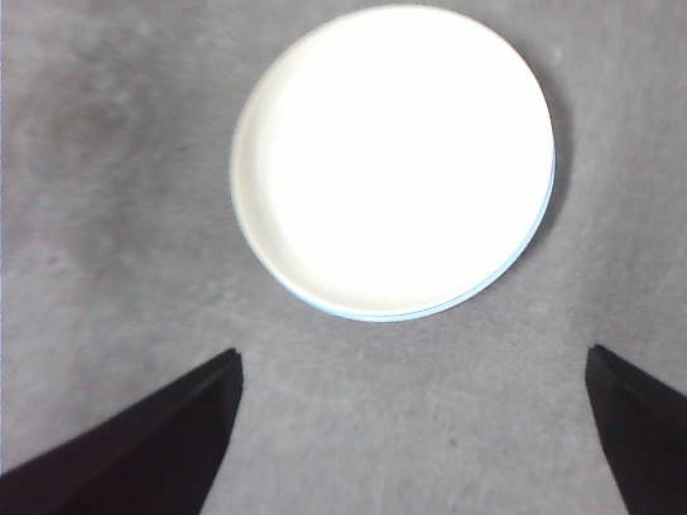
Is the white plate at pixel (392, 164) located on the left relative to the gripper in this image?
Answer: Yes
Tell me how much farther the gripper must advance to line up with the white plate at pixel (392, 164). In centimetres, please.
Answer: 27.0 centimeters
